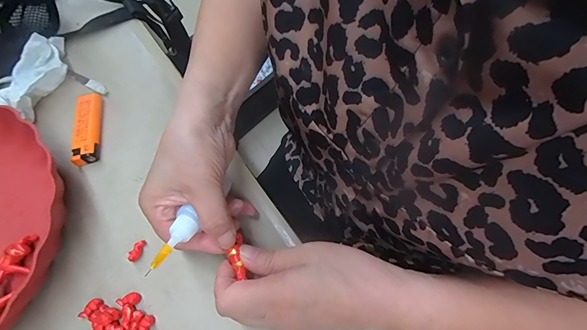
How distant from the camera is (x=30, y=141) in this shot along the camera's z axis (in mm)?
320

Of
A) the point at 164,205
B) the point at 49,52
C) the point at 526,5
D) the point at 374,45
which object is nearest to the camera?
the point at 526,5

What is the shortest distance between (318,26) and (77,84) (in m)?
0.315

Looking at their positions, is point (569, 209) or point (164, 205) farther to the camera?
point (164, 205)

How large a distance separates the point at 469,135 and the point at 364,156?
0.070 metres

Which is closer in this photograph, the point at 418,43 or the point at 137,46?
the point at 418,43

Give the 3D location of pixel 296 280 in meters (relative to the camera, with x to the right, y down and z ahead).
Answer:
(0.002, 0.073, 0.206)

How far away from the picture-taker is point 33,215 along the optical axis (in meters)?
0.300

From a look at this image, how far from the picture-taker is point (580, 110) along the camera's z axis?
0.375ft

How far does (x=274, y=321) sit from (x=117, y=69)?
33.2cm

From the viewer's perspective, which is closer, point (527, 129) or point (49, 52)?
point (527, 129)

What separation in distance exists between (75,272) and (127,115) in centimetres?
16.0

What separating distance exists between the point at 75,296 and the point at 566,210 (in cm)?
33.4

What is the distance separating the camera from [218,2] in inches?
11.83

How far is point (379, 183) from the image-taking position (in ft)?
0.697

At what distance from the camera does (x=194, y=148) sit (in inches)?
9.21

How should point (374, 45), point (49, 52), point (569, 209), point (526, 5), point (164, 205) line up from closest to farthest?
point (526, 5)
point (569, 209)
point (374, 45)
point (164, 205)
point (49, 52)

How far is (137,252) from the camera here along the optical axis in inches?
10.99

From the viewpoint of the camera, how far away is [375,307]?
0.204 m

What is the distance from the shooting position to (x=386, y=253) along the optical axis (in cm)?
38.5

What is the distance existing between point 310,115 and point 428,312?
0.150 metres

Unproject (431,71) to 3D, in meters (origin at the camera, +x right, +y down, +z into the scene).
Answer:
(0.068, -0.046, 0.160)

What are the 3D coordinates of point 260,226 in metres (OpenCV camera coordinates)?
(-0.029, 0.054, 0.290)
